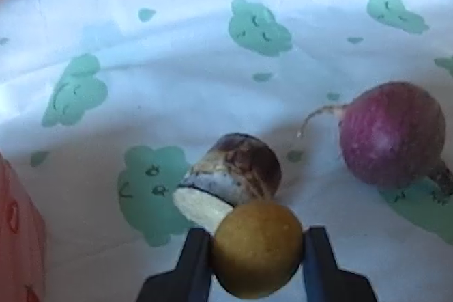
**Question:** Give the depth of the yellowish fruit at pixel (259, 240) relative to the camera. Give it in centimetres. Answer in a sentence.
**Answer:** From where the picture was taken, the yellowish fruit at pixel (259, 240) is about 10.8 centimetres away.

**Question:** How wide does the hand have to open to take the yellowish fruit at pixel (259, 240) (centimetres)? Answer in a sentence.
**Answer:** The yellowish fruit at pixel (259, 240) is roughly 2.4 centimetres across.

